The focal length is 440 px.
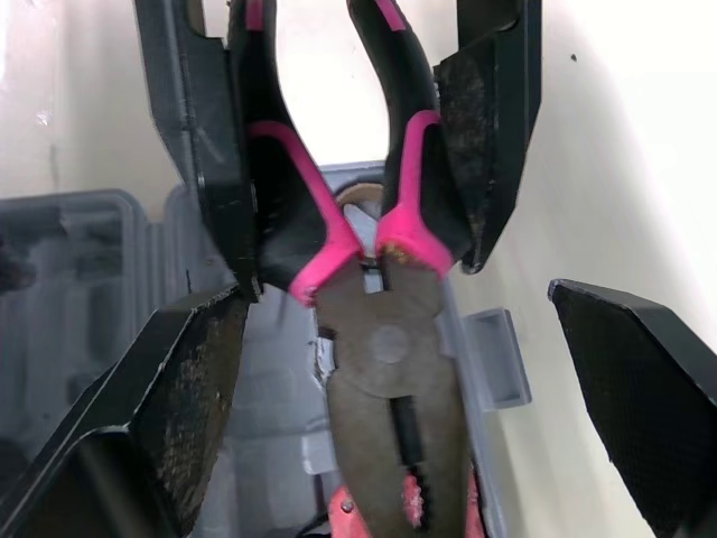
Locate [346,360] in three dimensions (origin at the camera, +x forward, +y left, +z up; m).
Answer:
(0.083, 0.002, -0.017)

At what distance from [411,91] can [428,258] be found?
0.129 ft

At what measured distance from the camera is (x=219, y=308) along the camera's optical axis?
85 millimetres

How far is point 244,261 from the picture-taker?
8.5 centimetres

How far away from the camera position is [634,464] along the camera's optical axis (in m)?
0.07

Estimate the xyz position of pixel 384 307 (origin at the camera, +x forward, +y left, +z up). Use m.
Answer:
(0.087, -0.005, -0.007)

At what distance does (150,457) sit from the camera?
5.7 cm

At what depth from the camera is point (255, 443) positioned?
7.11 inches

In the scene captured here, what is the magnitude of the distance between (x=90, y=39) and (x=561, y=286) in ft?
0.90

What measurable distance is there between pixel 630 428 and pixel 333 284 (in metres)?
0.06

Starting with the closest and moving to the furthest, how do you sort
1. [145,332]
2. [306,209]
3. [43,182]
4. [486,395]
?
[145,332] → [306,209] → [486,395] → [43,182]

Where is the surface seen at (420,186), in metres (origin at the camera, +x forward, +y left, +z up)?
(0.092, -0.013, 0.018)

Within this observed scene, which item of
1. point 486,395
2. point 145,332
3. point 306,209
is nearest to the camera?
point 145,332

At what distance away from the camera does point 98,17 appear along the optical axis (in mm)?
245

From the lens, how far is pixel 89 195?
7.45 inches

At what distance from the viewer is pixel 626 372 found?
72 mm

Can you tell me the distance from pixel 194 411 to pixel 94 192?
0.523ft

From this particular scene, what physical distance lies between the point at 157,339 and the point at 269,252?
0.03 m

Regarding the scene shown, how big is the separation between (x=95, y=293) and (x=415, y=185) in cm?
16.5

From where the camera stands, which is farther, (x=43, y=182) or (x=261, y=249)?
(x=43, y=182)

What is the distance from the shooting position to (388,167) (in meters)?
0.10

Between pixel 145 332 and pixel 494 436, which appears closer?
pixel 145 332

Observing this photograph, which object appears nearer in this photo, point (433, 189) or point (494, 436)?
point (433, 189)
